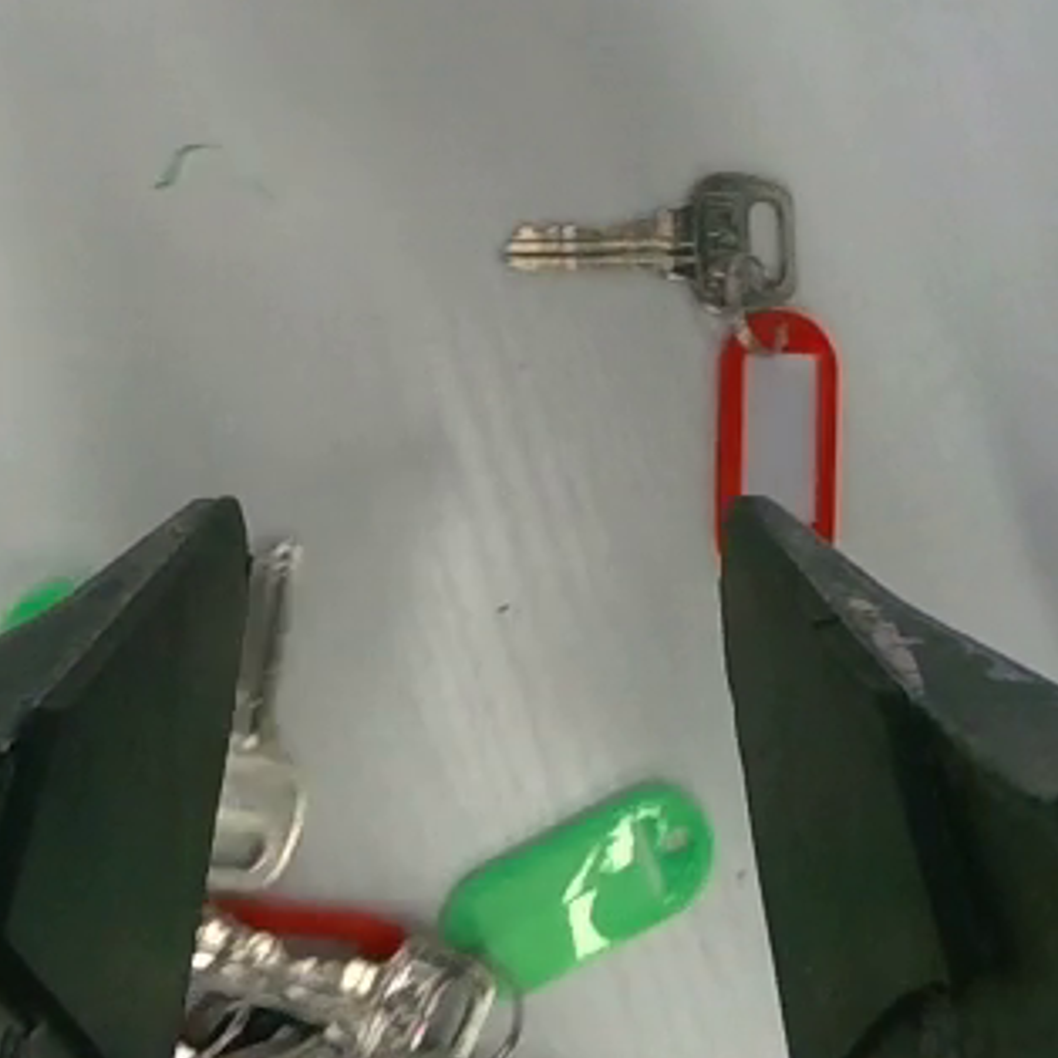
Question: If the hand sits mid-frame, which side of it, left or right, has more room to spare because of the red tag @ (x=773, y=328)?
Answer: Left.

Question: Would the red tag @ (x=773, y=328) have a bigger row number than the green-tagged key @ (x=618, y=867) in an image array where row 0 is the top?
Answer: No.

